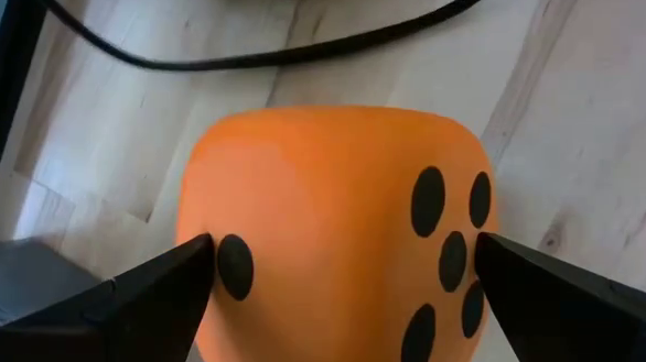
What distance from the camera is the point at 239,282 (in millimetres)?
89

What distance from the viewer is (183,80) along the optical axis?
0.516 ft

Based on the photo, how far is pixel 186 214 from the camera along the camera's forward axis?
0.365 feet

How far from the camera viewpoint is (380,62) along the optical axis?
0.146 meters

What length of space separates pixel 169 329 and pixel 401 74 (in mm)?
122

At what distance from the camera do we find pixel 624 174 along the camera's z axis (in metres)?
0.140

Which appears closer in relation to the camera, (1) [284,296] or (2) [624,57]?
(1) [284,296]

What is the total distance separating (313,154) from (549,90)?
111 millimetres

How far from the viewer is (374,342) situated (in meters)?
0.077

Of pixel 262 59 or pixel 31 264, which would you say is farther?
pixel 31 264

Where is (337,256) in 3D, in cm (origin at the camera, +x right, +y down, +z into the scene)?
(0.3, 1.6, 7.5)

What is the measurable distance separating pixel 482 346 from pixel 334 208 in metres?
0.122

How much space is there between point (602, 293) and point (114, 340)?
9.0cm

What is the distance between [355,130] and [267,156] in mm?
22

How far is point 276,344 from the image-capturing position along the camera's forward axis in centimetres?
8.3

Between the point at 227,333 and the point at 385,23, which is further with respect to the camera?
the point at 385,23

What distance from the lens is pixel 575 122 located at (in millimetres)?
140

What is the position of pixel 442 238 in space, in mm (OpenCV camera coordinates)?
(31, 15, 92)

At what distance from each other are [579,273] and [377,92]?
0.096m

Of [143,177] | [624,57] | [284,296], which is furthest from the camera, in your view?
[143,177]

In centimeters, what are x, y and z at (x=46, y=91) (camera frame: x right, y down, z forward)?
(-13.1, -4.2, 16.6)

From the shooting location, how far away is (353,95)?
0.149m

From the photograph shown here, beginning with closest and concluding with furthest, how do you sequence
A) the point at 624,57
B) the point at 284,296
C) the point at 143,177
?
the point at 284,296
the point at 624,57
the point at 143,177
